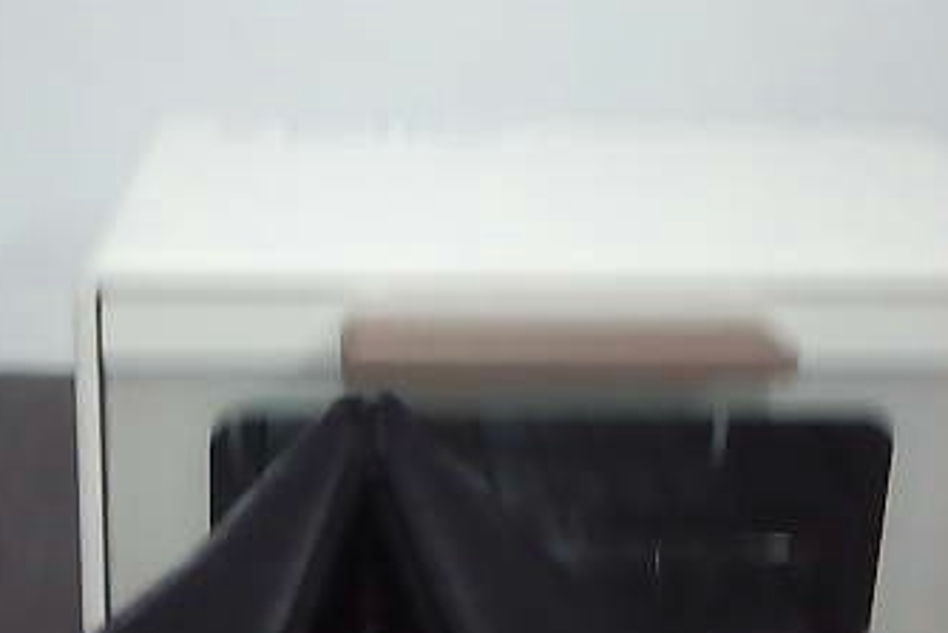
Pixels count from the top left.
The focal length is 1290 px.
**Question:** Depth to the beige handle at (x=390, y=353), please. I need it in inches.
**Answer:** 15 in

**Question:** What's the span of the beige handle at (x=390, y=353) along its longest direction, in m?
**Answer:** 0.14 m

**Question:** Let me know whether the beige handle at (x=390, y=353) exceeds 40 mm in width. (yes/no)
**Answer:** no

